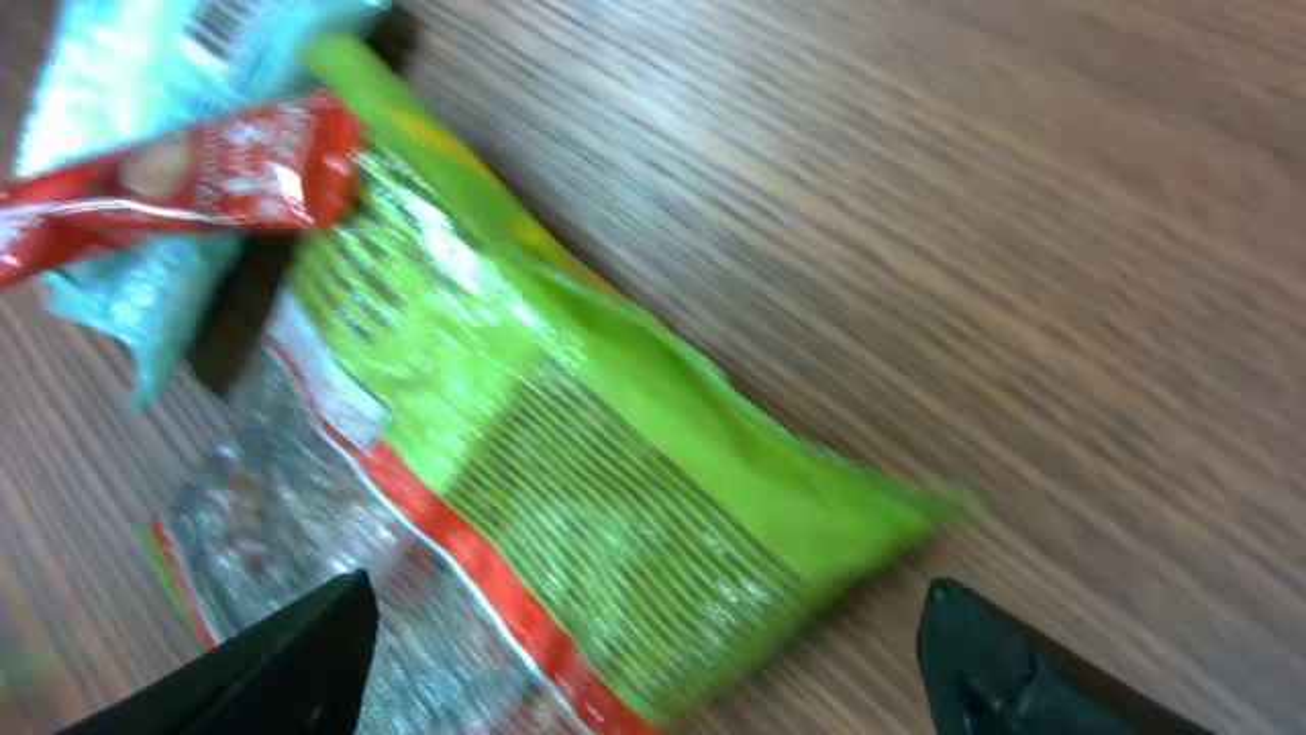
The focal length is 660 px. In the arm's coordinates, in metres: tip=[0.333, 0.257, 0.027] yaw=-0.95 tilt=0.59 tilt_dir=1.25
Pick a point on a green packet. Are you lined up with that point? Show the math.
Green packet: pixel (496, 448)
Where the gripper would land: (679, 580)
Gap right in the image ~ -0.035 m
Gap up in the image ~ 0.020 m
Image right, in the arm's axes = (cos(yaw), sin(yaw)) = (cos(-0.95), sin(-0.95)) = (0.582, -0.813)
Image up, in the arm's axes = (-sin(yaw), cos(yaw)) = (0.813, 0.582)
Move = gap right * image right + gap up * image up = -0.035 * (0.582, -0.813) + 0.020 * (0.813, 0.582) = (-0.004, 0.040) m
New position = tip + move = (0.333, 0.257) + (-0.004, 0.040) = (0.329, 0.297) m
Distance to move = sqrt((-0.004)**2 + 0.040**2) = 0.040 m
Lined up (within 0.02 m)? 0.040 >= 0.02, so no
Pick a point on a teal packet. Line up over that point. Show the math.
Teal packet: pixel (160, 64)
Where the gripper would land: (679, 580)
Gap right in the image ~ -0.130 m
Gap up in the image ~ 0.108 m
Image right, in the arm's axes = (cos(yaw), sin(yaw)) = (cos(-0.95), sin(-0.95)) = (0.582, -0.813)
Image up, in the arm's axes = (-sin(yaw), cos(yaw)) = (0.813, 0.582)
Move = gap right * image right + gap up * image up = -0.130 * (0.582, -0.813) + 0.108 * (0.813, 0.582) = (0.012, 0.169) m
New position = tip + move = (0.333, 0.257) + (0.012, 0.169) = (0.345, 0.426) m
Distance to move = sqrt(0.012**2 + 0.169**2) = 0.169 m
Already lined up (within 0.02 m)? 0.169 >= 0.02, so no
